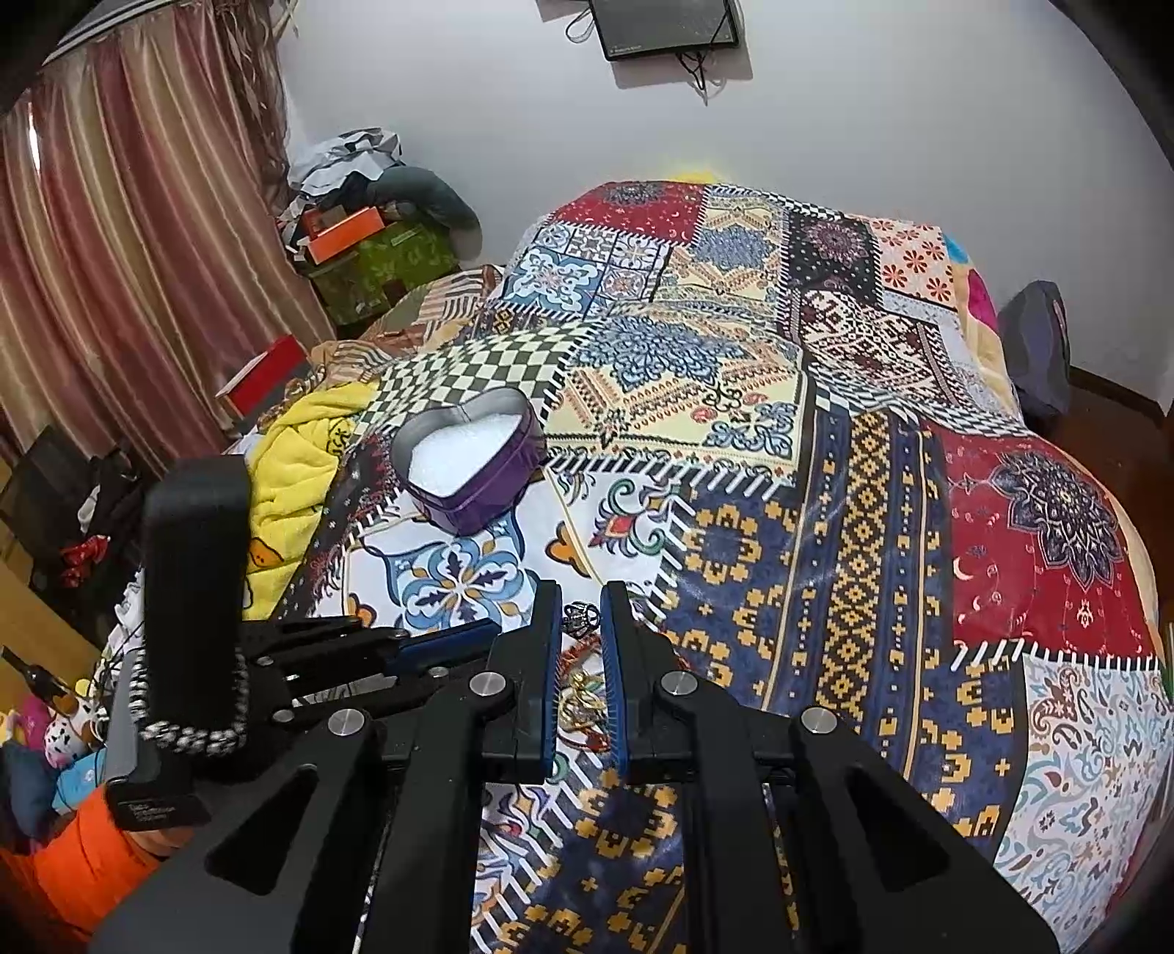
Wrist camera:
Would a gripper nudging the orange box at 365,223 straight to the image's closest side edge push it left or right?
Left.
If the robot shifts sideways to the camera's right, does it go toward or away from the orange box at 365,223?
Away from.
